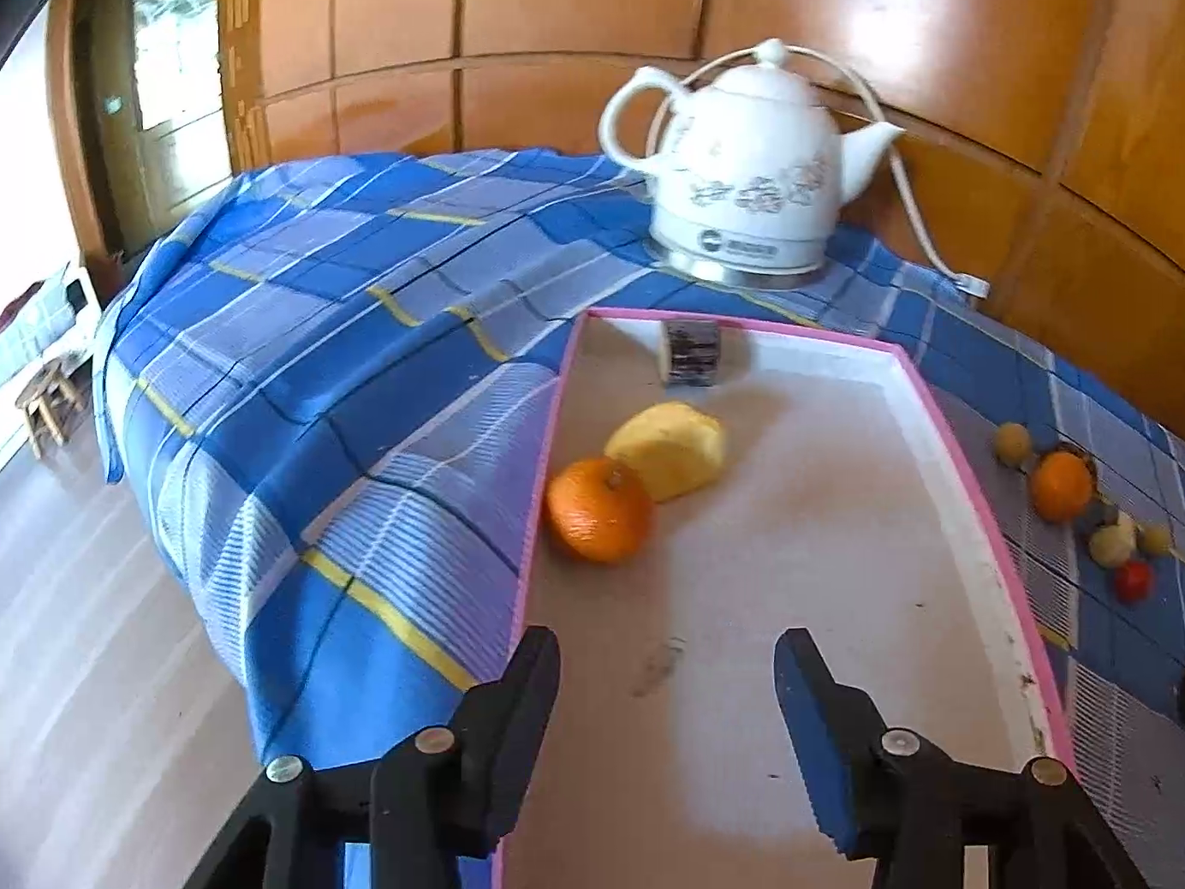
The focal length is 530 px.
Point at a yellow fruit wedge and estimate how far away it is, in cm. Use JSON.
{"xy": [670, 442], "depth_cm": 21.5}
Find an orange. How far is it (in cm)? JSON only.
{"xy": [599, 504], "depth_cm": 17.6}
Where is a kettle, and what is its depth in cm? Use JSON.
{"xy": [756, 171], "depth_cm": 31.0}
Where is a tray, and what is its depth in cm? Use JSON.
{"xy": [666, 875], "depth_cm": 12.8}
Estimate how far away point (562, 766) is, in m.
0.148
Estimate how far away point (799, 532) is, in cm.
22.1
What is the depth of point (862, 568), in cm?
21.2
